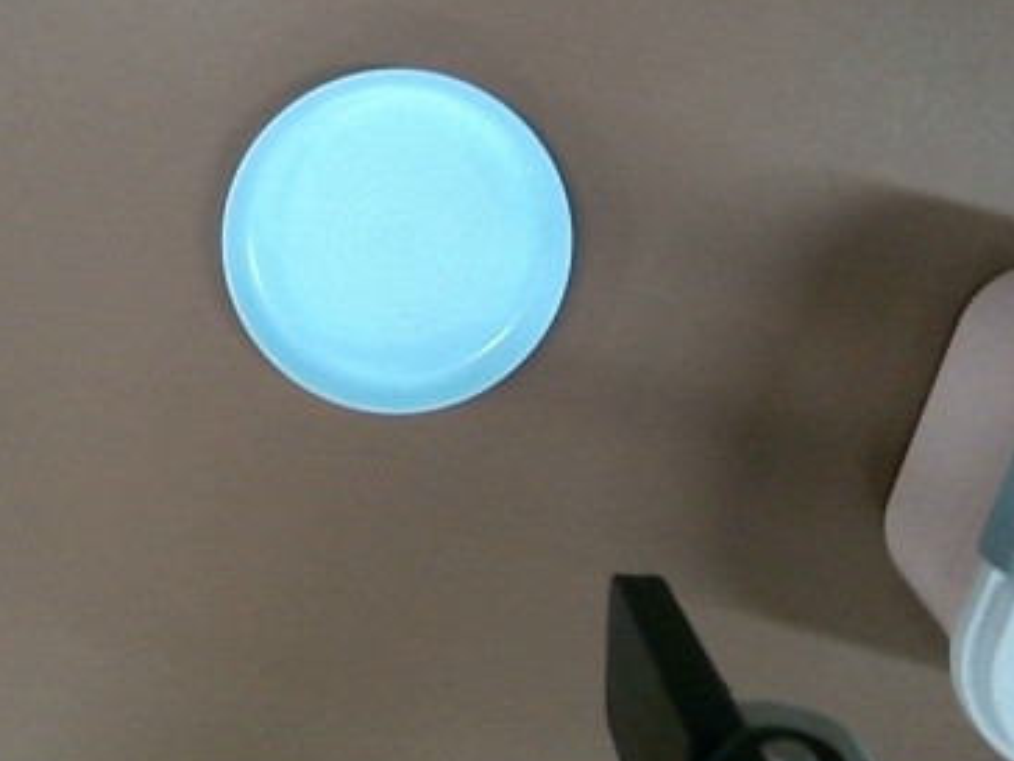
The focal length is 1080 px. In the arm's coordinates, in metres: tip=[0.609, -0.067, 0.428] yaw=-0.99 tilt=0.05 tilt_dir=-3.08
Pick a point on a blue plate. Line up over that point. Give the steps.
Blue plate: pixel (399, 241)
Spot straight below the gripper: (358, 237)
Error right in the image ~ 0.022 m
Error up in the image ~ -0.003 m
Image right, in the arm's axes = (cos(yaw), sin(yaw)) = (cos(-0.99), sin(-0.99)) = (0.549, -0.836)
Image up, in the arm's axes = (-sin(yaw), cos(yaw)) = (0.836, 0.549)
Move = error right * image right + error up * image up = 0.022 * (0.549, -0.836) + (-0.003) * (0.836, 0.549) = (0.010, -0.020) m
Goal = tip + move = (0.609, -0.067) + (0.010, -0.020) = (0.619, -0.087) m
Distance to move = sqrt(0.010**2 + (-0.020)**2) = 0.022 m
Lined up before the move (within 0.02 m)? 0.022 >= 0.02, so no
